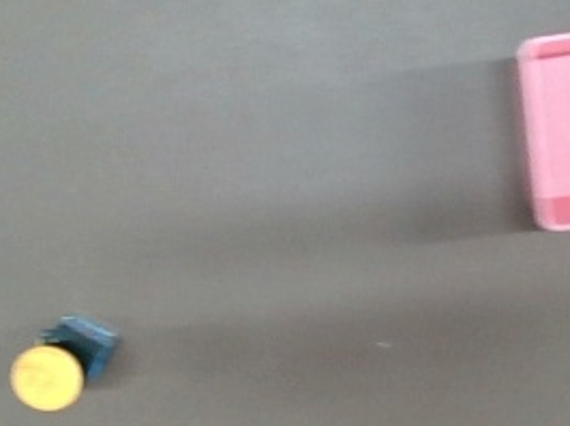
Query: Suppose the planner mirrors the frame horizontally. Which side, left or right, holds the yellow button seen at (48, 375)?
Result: right
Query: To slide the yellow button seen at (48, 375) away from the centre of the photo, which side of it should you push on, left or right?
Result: right
